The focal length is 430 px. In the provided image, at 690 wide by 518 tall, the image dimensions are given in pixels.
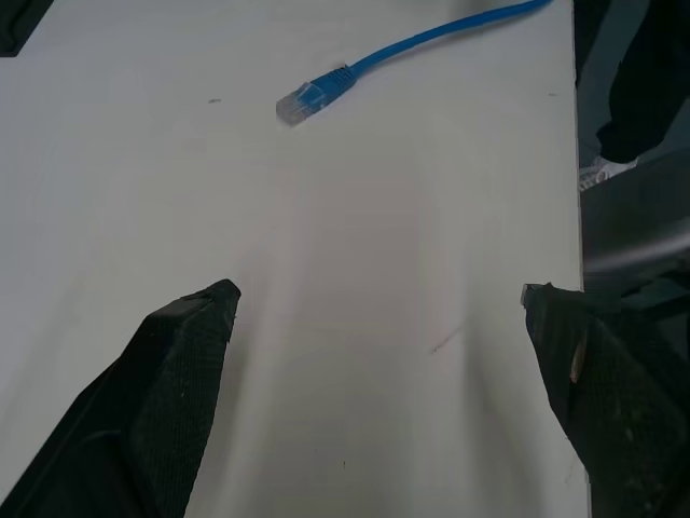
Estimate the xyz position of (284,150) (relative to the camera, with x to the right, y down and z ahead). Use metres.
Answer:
(-0.027, -0.048, 0.187)

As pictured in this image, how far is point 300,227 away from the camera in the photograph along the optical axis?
0.168m

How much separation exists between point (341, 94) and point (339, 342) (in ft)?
0.396

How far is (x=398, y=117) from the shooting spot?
19.4 centimetres

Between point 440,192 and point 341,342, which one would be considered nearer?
point 341,342

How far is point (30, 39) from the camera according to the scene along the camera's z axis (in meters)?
0.240

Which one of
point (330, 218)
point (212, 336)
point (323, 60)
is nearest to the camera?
point (212, 336)

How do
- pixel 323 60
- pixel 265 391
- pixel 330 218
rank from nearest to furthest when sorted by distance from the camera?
pixel 265 391 → pixel 330 218 → pixel 323 60

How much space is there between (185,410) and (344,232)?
0.104m

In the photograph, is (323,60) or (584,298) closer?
(584,298)

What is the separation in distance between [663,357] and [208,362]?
7.8cm

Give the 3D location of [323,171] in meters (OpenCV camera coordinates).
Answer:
(-0.009, -0.038, 0.181)

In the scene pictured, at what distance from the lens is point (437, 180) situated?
0.579 feet

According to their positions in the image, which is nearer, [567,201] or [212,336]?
[212,336]

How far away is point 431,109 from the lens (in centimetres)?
19.5

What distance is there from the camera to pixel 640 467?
6.2 cm

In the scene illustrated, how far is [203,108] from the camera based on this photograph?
7.97 inches

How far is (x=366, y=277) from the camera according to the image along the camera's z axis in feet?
0.514

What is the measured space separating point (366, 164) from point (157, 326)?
0.127m

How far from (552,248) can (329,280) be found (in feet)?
0.278

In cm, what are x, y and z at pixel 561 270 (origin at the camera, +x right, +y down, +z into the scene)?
(7.9, 0.4, 15.6)

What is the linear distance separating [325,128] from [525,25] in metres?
0.124

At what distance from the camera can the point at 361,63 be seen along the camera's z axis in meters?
0.203
